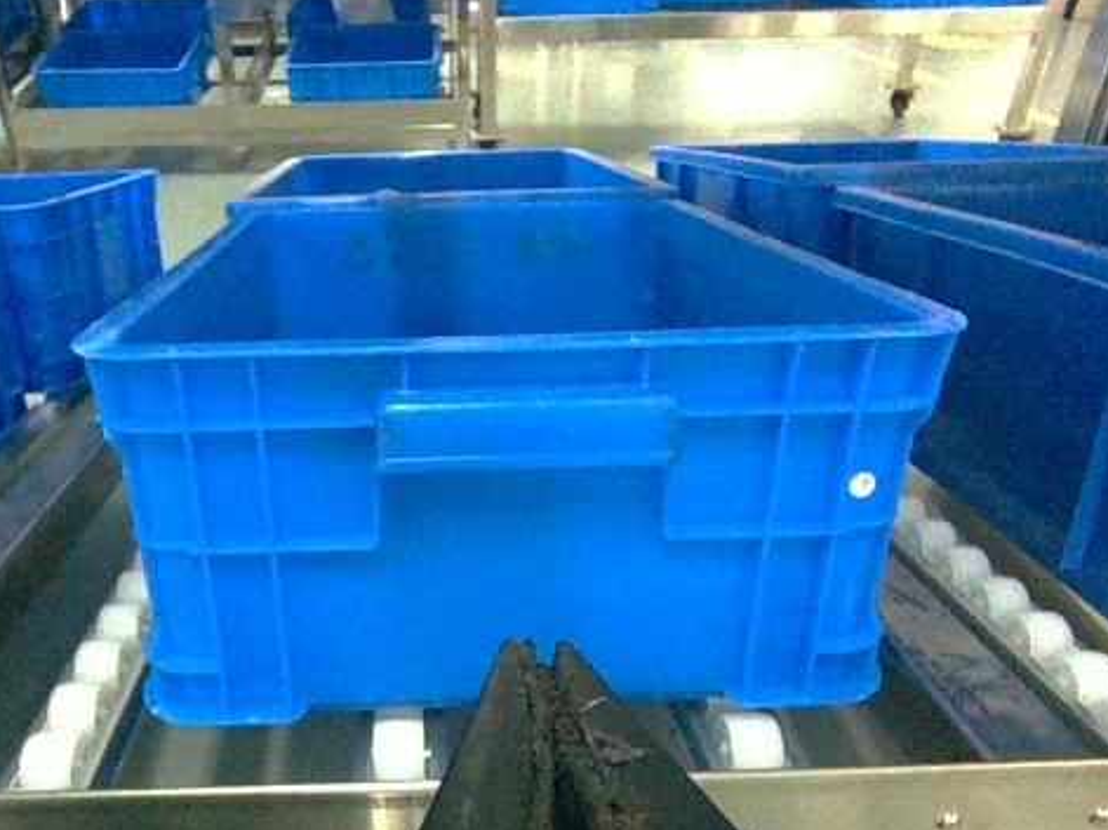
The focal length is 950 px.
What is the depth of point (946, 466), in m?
0.602
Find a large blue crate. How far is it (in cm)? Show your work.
Position in the image: (523, 443)
Edge pixels: (125, 466), (908, 440)
Apparent size = sqrt((908 - 125)**2 + (466 - 440)**2) = 783 px
True size ~ 28.7 cm
Distance from the camera = focal length * true size / apparent size = 950 * 28.7 / 783 = 34.8 cm
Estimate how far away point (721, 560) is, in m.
0.364
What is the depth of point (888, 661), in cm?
40.8
